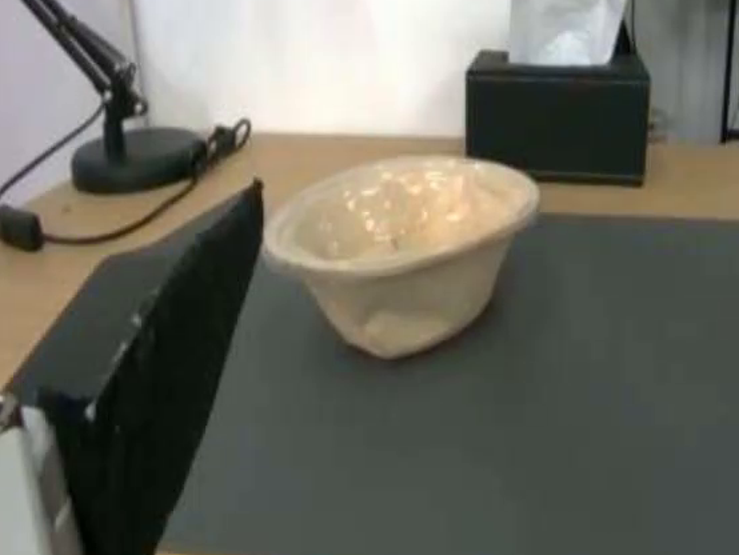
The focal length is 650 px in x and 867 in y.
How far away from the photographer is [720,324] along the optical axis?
45.7 cm

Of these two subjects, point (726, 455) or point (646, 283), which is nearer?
point (726, 455)

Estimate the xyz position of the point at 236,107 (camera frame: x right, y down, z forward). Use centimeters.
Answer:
(-18.6, -18.4, 95.6)

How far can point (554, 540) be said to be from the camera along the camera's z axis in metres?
0.324

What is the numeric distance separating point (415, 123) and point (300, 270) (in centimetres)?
52.7

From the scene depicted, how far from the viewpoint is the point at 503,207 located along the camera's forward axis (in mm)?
501

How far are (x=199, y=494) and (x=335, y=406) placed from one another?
0.091 meters

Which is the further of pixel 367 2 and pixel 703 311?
pixel 367 2

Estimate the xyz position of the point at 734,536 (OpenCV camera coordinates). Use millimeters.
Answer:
(185, 99, 311)

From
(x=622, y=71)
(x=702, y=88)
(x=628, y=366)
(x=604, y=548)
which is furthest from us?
(x=702, y=88)

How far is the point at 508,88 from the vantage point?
692mm

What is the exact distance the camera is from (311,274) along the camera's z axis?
40.1 cm

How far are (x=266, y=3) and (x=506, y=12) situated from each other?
330mm

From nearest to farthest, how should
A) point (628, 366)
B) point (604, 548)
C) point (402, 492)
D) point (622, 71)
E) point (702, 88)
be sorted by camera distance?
1. point (604, 548)
2. point (402, 492)
3. point (628, 366)
4. point (622, 71)
5. point (702, 88)

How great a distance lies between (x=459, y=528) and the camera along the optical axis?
0.338 meters

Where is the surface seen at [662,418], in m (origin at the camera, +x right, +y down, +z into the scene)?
(0.182, 0.066, 0.385)

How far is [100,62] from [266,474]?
54.5cm

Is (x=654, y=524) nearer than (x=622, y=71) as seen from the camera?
Yes

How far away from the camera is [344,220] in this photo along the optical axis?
0.503 m

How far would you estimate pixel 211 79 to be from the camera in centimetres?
95.5

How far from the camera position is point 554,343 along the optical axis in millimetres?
458

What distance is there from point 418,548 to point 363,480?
0.052 metres

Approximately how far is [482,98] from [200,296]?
63.1 centimetres
